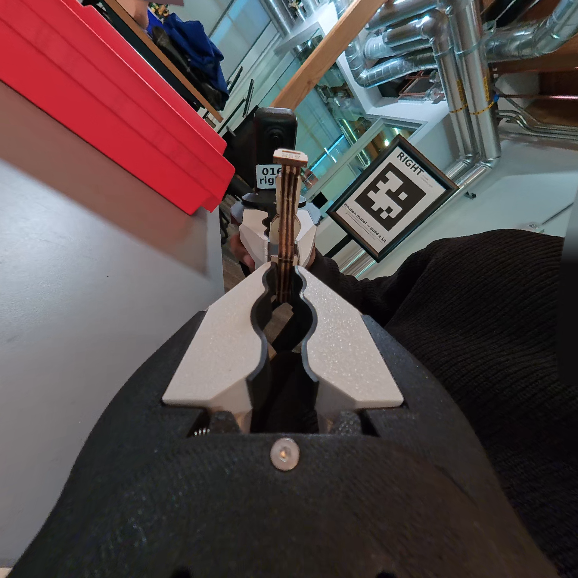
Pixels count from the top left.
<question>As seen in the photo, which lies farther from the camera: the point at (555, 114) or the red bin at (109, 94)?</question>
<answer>the point at (555, 114)</answer>
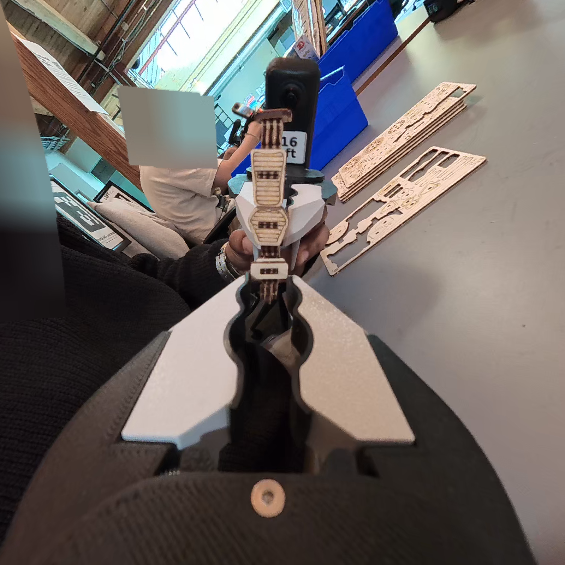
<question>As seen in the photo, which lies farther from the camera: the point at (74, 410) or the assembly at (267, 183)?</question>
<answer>the point at (74, 410)</answer>
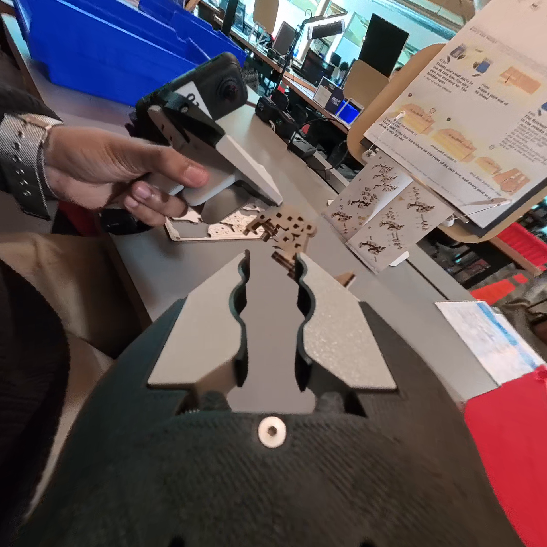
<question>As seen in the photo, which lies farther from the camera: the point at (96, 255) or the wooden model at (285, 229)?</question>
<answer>the point at (96, 255)</answer>
